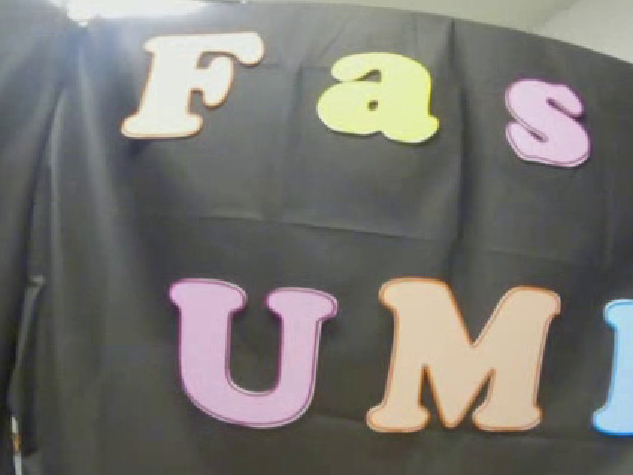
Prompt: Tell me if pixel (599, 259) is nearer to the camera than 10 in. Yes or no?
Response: no

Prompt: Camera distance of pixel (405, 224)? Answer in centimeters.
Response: About 83.8 cm from the camera.

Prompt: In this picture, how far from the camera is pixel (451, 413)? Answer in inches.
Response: That's 29.7 in.

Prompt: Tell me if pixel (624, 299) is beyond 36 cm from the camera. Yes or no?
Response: yes

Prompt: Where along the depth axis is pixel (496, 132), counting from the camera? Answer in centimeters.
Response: Somewhere near 88.2 cm.

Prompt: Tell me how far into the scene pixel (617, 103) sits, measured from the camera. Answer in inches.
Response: The depth is 35.7 in.

